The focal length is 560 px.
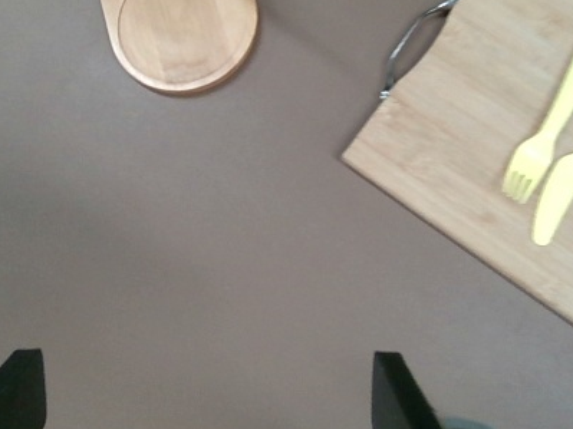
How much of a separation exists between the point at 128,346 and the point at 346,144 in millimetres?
251

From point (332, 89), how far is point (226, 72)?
0.309 ft

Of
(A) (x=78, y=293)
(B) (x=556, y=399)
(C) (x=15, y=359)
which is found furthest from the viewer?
(A) (x=78, y=293)

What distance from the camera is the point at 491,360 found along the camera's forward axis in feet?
1.480

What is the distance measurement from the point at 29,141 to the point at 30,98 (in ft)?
0.137

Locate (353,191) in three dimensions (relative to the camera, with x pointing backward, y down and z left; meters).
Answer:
(-0.471, -0.020, -0.055)

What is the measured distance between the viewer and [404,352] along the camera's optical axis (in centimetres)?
45.5

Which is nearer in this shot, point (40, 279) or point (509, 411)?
point (509, 411)

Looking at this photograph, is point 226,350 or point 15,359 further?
point 226,350

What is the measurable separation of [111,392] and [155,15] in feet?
1.093

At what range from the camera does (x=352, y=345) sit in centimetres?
45.8

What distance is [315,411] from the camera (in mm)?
454

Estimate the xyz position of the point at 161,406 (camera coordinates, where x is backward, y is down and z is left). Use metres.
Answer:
(-0.460, 0.157, 0.103)

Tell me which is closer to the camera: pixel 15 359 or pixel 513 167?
pixel 15 359

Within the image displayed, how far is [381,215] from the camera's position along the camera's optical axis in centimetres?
46.8

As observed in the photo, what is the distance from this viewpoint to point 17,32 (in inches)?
19.93

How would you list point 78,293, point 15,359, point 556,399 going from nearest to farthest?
point 15,359, point 556,399, point 78,293

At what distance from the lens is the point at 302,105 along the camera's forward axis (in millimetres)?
482

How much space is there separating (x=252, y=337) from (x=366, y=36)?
27.6 centimetres

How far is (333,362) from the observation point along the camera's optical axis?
45.7 centimetres

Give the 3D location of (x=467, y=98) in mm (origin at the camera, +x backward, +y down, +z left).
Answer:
(-458, -95, -146)

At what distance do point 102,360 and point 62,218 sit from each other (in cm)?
12.8

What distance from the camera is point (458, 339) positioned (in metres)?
0.454
